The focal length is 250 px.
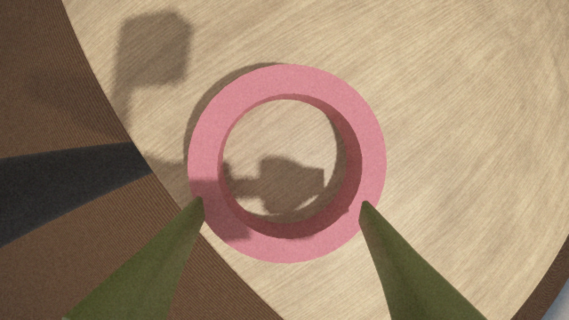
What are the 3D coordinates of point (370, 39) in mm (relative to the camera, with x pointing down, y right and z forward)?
(-80, 57, 148)

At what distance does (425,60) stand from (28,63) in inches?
63.81

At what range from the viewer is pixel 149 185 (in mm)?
926

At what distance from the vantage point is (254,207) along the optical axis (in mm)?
151

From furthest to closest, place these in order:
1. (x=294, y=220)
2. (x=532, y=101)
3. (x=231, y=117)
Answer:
1. (x=532, y=101)
2. (x=294, y=220)
3. (x=231, y=117)

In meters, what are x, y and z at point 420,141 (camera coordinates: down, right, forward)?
(-0.013, 0.097, 0.161)

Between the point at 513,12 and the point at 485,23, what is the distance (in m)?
0.08

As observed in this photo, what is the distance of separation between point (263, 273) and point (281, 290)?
1.9 centimetres

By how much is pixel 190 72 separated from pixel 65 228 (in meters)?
1.33

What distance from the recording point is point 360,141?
5.11 inches

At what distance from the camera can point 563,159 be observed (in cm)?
20.0

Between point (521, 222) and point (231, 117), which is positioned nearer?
point (231, 117)

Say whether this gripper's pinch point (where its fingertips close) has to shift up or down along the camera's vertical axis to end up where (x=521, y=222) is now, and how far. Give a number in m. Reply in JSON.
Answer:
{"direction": "down", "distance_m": 0.047}

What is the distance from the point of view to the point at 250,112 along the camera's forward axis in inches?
5.68

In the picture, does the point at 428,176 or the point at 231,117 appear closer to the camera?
the point at 231,117

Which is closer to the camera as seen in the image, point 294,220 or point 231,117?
point 231,117

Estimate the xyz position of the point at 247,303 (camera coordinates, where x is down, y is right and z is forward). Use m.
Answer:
(0.669, -0.172, 1.038)

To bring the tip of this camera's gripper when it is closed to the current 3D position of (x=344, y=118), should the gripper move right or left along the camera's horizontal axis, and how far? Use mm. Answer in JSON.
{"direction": "right", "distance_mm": 33}

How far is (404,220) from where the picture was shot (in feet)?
0.55

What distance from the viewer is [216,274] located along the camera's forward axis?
1.00 m

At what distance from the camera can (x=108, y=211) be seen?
91.1cm

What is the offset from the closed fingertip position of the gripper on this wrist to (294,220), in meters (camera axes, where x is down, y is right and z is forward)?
(0.013, 0.008, 0.034)

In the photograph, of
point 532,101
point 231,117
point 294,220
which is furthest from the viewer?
point 532,101

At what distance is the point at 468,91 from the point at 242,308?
3.970 feet

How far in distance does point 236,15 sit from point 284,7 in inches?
1.20

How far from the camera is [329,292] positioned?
16.5 centimetres

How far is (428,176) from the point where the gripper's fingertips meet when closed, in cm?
11.6
